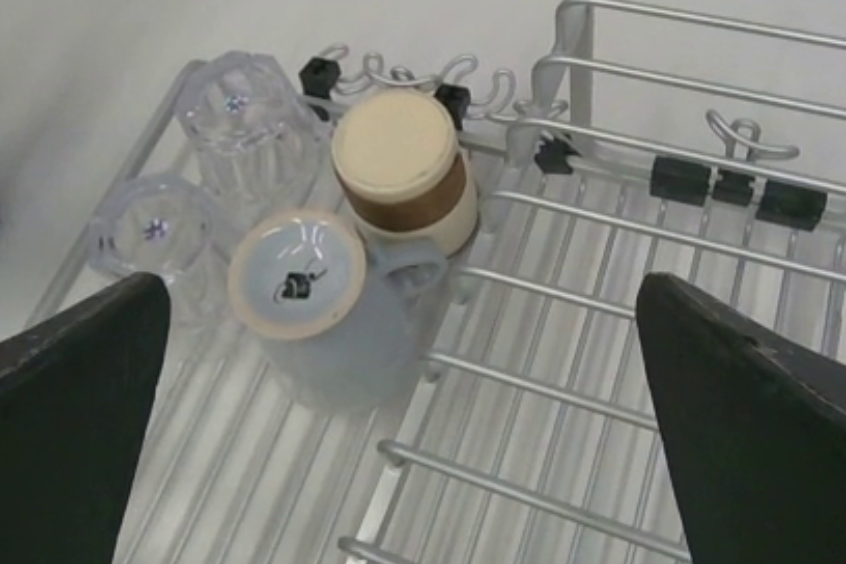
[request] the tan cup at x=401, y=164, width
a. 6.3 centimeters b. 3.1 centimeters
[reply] a
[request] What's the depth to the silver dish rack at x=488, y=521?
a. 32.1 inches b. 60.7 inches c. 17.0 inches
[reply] c
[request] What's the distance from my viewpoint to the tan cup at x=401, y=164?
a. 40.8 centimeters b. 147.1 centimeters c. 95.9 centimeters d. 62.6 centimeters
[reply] a
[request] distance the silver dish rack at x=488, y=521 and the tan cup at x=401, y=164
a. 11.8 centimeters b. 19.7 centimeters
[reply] b
